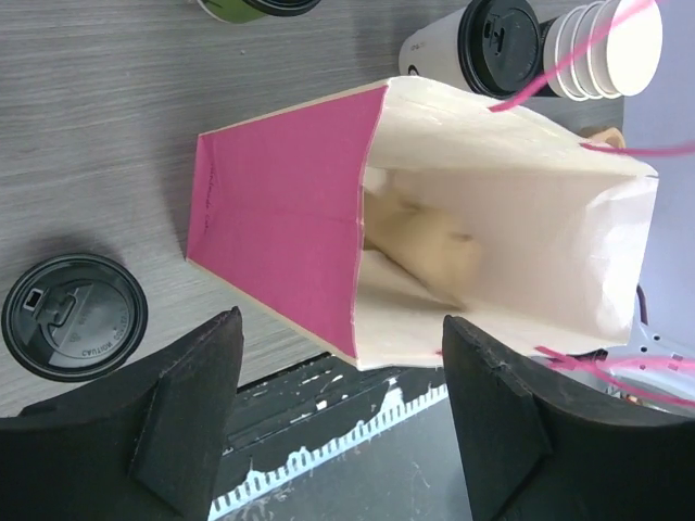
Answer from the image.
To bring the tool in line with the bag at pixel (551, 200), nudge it right.
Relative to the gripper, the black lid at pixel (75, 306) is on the left.
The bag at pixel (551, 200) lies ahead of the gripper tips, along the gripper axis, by 14.9 cm.
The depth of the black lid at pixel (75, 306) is 33.9 cm.
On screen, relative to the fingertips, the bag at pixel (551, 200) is higher.
